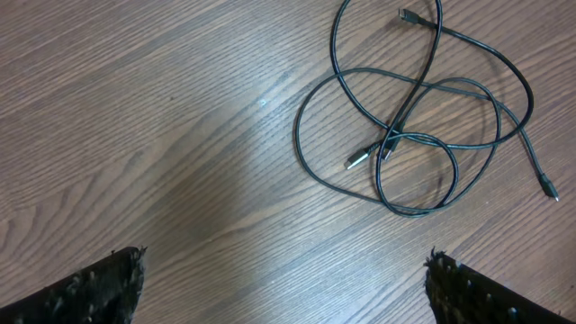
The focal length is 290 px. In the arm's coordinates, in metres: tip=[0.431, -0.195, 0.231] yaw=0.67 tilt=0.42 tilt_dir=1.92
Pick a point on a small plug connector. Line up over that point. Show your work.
Small plug connector: at (544, 181)
Where the gripper would land: (258, 180)
Gap right in the picture ≈ 0.362 m
Gap up in the picture ≈ -0.002 m
Picture right, in the arm's axes = (cos(yaw), sin(yaw)) = (cos(0.67), sin(0.67)) = (0.784, 0.621)
Picture up, in the arm's axes = (-sin(yaw), cos(yaw)) = (-0.621, 0.784)
Move = gap right × picture right + gap up × picture up = 0.362 × (0.784, 0.621) + (-0.002) × (-0.621, 0.784) = (0.285, 0.223) m
Goal = tip + move = (0.431, -0.195) + (0.285, 0.223) = (0.716, 0.028) m
Distance to move = √(0.285² + 0.223²) = 0.362 m
Lined up already (within 0.02 m)? 0.362 ≥ 0.02, so no
